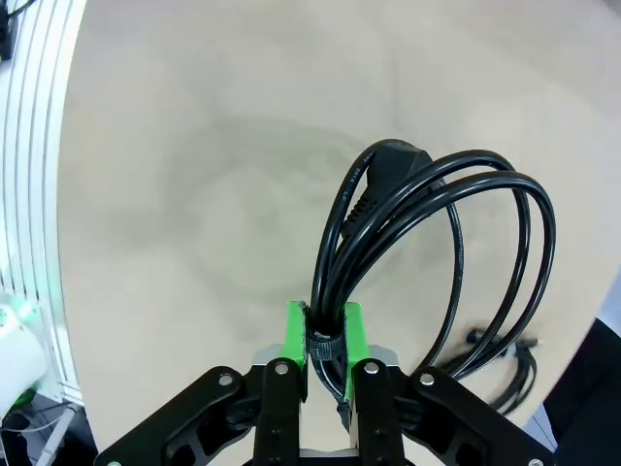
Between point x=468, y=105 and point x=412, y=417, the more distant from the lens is point x=468, y=105.
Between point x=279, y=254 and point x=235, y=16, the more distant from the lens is point x=279, y=254.
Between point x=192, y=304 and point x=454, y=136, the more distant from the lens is point x=192, y=304.
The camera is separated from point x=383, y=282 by 28.7 centimetres.
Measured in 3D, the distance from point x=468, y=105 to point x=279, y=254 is 18.9 centimetres.
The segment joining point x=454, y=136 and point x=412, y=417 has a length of 21.7 centimetres.
